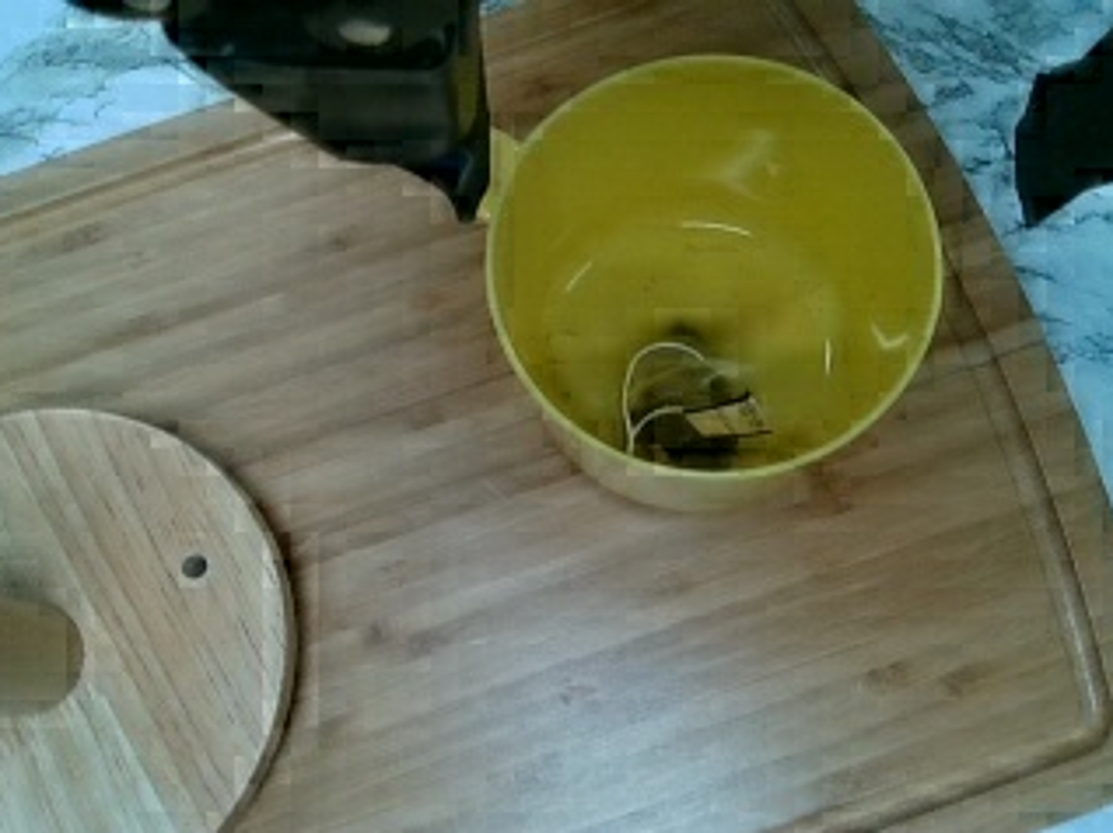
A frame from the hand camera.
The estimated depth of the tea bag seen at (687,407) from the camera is 32 centimeters.
